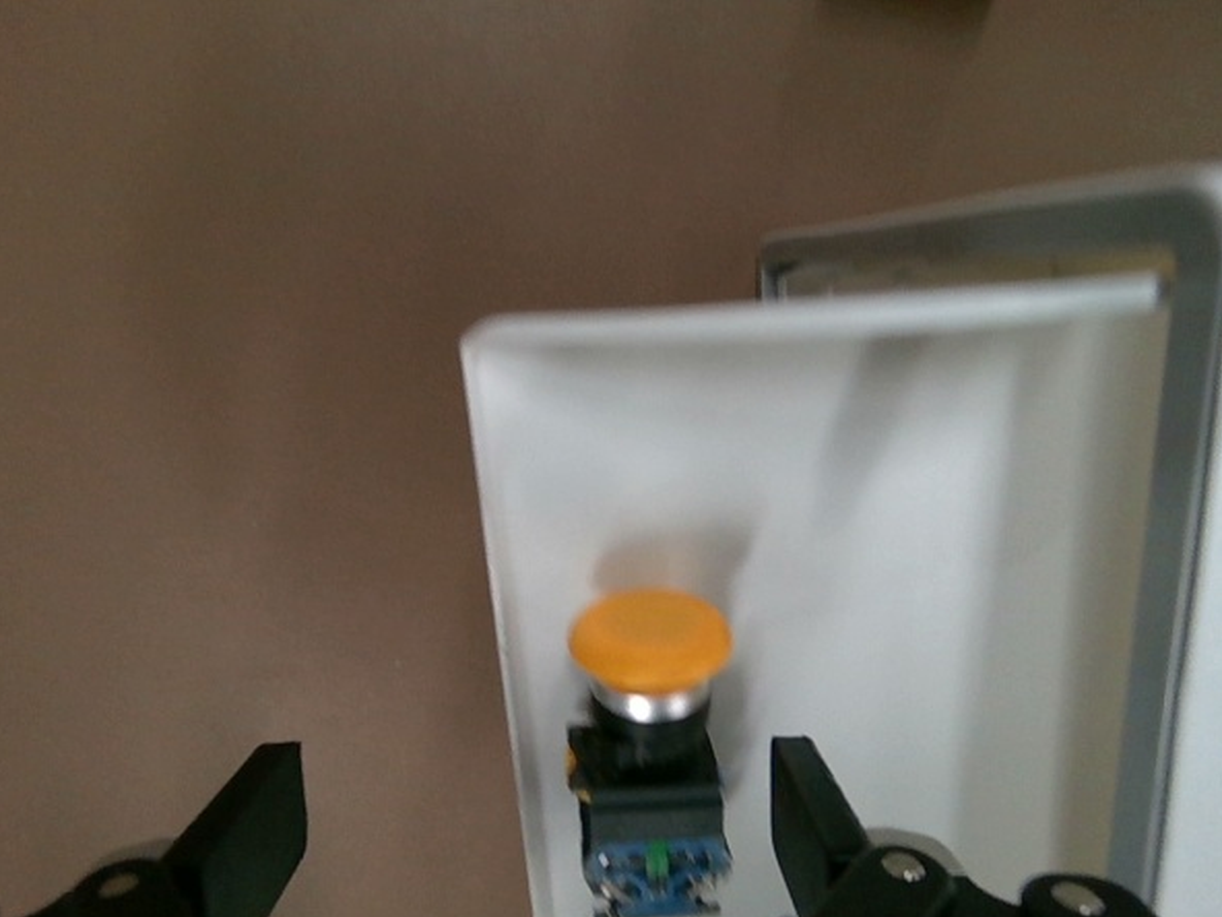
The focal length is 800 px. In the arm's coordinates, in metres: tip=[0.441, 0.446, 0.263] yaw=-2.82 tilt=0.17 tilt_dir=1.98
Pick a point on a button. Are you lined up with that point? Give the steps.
Button: at (651, 643)
Spot straight below the gripper: (544, 656)
Offset right in the image ~ 0.025 m
Offset up in the image ~ 0.012 m
Image right, in the arm's axes = (cos(yaw), sin(yaw)) = (cos(-2.82), sin(-2.82)) = (-0.949, -0.316)
Image up, in the arm's axes = (-sin(yaw), cos(yaw)) = (0.316, -0.949)
Move = offset right * image right + offset up * image up = 0.025 * (-0.949, -0.316) + 0.012 * (0.316, -0.949) = (-0.020, -0.019) m
New position = tip + move = (0.441, 0.446) + (-0.020, -0.019) = (0.421, 0.427) m
Distance to move = sqrt((-0.020)**2 + (-0.019)**2) = 0.028 m
Lined up (within 0.02 m)? 0.028 >= 0.02, so no
